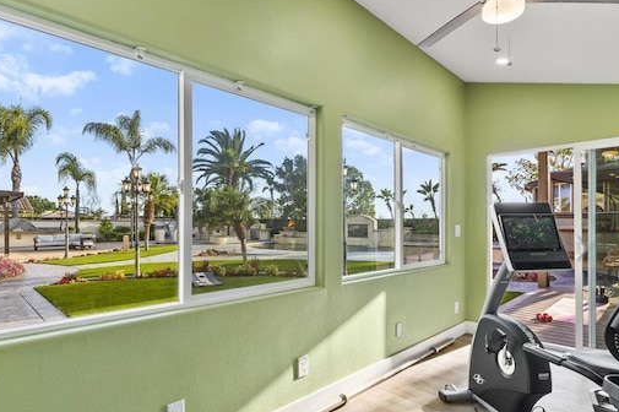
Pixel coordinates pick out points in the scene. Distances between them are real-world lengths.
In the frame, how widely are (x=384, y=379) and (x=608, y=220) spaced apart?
247 cm

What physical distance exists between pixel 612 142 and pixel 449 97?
150 cm

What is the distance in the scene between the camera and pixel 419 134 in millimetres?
3731

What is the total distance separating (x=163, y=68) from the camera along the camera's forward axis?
2.03 metres

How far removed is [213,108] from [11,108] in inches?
36.0

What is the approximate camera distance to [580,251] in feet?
11.9

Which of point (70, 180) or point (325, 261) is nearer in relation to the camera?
point (70, 180)

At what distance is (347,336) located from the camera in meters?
2.86

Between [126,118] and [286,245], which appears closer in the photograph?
[126,118]

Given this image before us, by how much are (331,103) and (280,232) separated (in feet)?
3.15

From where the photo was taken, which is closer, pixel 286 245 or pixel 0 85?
pixel 0 85

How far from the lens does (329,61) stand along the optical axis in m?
2.81

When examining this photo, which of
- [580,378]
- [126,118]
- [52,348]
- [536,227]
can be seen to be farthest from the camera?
[580,378]

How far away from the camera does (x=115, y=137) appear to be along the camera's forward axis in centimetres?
189

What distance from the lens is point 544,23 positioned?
2.72m

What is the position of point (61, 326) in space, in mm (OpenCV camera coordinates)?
(-1007, 493, 1645)

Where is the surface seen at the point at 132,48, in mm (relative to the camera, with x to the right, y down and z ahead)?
(-807, -718, 1901)

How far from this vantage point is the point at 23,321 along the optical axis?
1592 millimetres

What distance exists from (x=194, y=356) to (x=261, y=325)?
1.42ft

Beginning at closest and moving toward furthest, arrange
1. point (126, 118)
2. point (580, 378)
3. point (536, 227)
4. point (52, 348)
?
point (52, 348) → point (126, 118) → point (536, 227) → point (580, 378)

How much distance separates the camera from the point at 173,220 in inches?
82.1

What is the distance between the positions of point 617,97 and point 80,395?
4.45 metres

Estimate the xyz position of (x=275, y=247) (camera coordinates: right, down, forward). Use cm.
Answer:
(-22, 26, 258)
